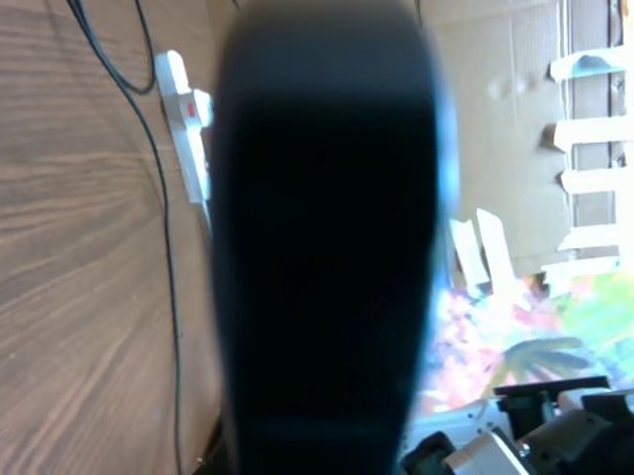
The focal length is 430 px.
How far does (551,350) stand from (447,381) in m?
0.29

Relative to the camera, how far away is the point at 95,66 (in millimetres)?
411

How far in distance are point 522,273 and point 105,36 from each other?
103.1 centimetres

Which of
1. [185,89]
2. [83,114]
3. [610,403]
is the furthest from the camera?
[185,89]

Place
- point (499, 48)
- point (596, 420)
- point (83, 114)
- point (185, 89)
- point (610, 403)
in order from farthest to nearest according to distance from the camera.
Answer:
point (499, 48) → point (185, 89) → point (83, 114) → point (610, 403) → point (596, 420)

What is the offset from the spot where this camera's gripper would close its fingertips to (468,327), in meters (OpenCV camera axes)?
(0.401, 0.205, 1.041)

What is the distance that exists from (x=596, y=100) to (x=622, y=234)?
0.33 meters

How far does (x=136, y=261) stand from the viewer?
43.0cm

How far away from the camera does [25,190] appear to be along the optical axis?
291mm

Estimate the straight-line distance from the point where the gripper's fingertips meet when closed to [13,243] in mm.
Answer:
265

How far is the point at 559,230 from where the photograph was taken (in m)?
1.05

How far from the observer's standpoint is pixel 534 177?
3.335 ft

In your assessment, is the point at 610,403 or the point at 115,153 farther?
the point at 115,153

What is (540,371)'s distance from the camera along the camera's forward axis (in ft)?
3.81

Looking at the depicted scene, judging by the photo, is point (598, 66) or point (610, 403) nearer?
point (610, 403)

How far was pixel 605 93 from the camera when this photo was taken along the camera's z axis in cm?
95.4

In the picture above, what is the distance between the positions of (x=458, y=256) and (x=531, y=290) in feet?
0.70

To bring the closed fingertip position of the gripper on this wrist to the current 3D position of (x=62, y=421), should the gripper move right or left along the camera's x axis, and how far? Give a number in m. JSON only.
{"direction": "left", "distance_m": 0.037}

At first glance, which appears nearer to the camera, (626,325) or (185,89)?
(185,89)

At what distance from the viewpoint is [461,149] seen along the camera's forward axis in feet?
3.29

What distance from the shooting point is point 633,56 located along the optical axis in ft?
3.05

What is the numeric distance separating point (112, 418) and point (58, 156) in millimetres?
319

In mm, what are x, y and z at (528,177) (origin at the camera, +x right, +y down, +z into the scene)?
(499, -142, 1017)

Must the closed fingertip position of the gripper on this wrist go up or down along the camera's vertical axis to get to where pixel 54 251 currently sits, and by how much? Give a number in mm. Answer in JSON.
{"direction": "up", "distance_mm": 24}

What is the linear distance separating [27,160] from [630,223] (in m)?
1.22

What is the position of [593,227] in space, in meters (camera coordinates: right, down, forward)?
(0.671, -0.024, 1.047)

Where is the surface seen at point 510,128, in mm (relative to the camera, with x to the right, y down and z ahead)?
(441, -249, 984)
